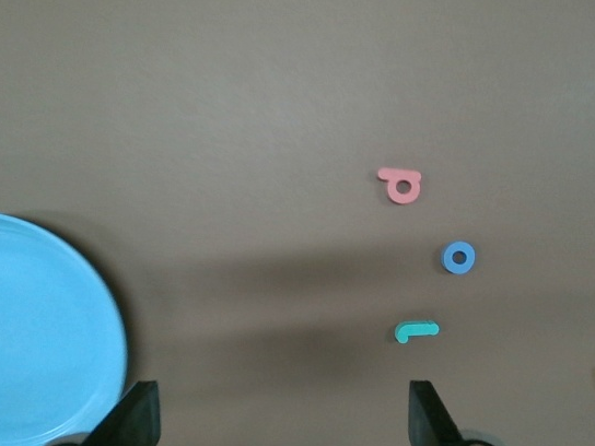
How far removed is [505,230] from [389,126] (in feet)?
0.398

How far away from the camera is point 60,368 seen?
0.312m

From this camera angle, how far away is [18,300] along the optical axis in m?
0.309

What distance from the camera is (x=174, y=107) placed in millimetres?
308

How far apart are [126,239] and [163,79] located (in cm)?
11.9

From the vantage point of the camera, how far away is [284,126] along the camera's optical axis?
31.1 cm

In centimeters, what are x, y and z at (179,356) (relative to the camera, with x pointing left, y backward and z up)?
(8.9, -32.2, -10.2)

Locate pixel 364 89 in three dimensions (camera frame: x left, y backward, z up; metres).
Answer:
(-0.049, -0.310, 0.098)

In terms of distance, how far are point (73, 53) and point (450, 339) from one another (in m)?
0.350

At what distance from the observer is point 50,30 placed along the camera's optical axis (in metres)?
0.302

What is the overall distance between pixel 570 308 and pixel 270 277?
241mm

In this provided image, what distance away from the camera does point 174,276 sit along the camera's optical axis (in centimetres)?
31.7

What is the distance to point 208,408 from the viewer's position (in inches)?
12.85

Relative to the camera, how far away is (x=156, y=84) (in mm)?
306

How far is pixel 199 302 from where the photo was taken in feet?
1.048

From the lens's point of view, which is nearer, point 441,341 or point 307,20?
point 307,20

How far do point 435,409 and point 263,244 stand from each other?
209 millimetres

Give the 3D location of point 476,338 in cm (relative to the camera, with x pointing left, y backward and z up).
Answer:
(-14.2, -32.8, -9.1)

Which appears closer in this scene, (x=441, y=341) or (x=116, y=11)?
(x=116, y=11)

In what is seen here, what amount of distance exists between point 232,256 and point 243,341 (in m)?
0.066
